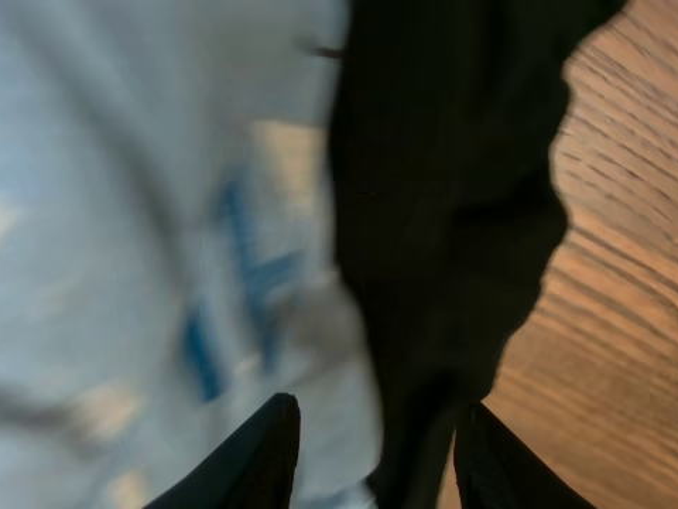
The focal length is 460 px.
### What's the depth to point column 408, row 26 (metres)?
Around 0.101 m.

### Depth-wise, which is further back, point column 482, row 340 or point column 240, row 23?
Point column 482, row 340.

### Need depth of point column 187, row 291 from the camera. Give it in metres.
Around 0.109 m.

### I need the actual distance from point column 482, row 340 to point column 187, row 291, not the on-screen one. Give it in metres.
Around 0.084 m.

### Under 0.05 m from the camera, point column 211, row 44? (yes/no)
No.

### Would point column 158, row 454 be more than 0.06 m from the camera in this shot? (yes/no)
Yes.

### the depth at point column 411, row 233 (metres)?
Around 0.115 m.

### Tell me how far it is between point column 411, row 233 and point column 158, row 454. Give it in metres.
Around 0.083 m.

